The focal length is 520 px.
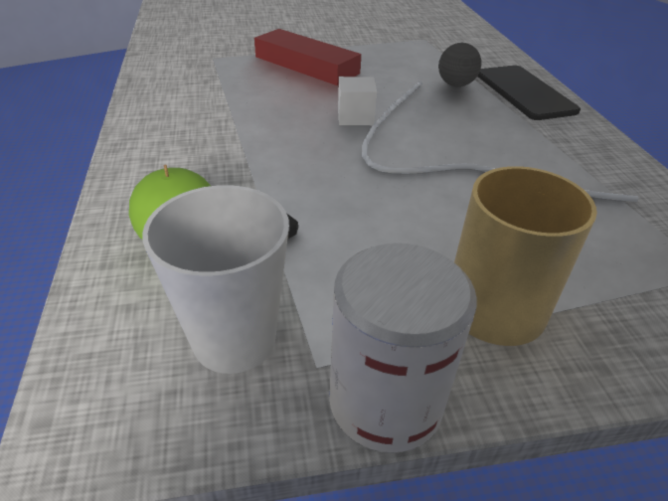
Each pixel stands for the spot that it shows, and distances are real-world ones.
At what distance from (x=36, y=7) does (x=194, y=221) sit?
264.3 centimetres

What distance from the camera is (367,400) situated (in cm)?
28.0

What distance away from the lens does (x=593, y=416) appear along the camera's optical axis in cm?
33.8

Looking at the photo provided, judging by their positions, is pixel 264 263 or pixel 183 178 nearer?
pixel 264 263

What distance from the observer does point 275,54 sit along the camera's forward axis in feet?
2.47

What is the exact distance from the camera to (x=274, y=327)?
0.35m

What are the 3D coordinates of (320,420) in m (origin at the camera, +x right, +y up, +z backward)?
(-0.009, -0.109, -0.329)

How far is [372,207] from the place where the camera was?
502 millimetres

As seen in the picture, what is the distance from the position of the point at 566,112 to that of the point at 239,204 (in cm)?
49.3

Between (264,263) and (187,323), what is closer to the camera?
(264,263)

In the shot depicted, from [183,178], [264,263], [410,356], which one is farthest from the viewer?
[183,178]

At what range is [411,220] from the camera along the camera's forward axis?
0.49 meters

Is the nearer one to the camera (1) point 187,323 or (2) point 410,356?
(2) point 410,356

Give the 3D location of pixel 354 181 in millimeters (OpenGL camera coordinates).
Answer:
(21, 72, -535)

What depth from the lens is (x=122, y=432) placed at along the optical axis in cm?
31.8

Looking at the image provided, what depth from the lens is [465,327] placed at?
0.828 feet

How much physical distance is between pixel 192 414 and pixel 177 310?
7.0cm

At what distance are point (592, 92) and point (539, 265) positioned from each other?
7.996 feet

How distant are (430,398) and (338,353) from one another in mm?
55

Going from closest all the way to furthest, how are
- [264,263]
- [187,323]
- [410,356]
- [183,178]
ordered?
1. [410,356]
2. [264,263]
3. [187,323]
4. [183,178]

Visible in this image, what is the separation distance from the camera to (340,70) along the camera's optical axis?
27.62 inches

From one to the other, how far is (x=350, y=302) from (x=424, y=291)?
0.129 feet

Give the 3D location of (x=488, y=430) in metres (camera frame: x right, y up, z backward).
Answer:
(0.098, -0.114, -0.328)
